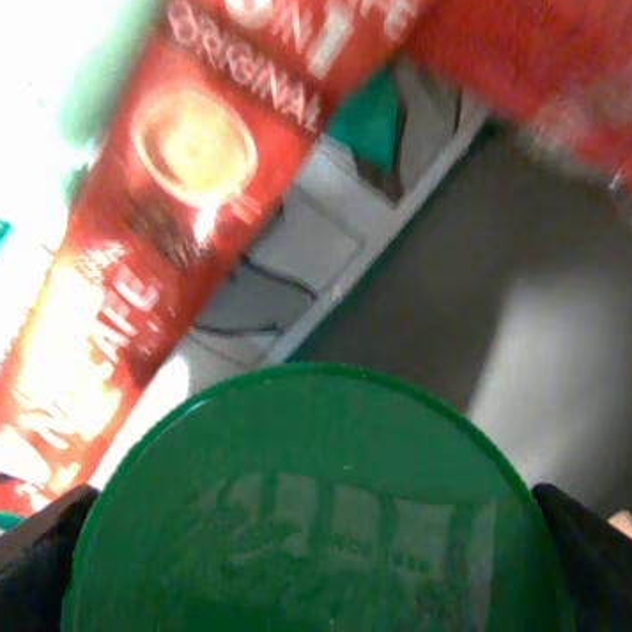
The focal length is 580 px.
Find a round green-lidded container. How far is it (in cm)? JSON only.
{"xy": [314, 507], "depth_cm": 7.7}
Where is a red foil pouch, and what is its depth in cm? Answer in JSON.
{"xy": [255, 59], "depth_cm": 8.3}
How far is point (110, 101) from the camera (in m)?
0.091
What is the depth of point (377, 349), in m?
0.133
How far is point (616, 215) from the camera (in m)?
0.121
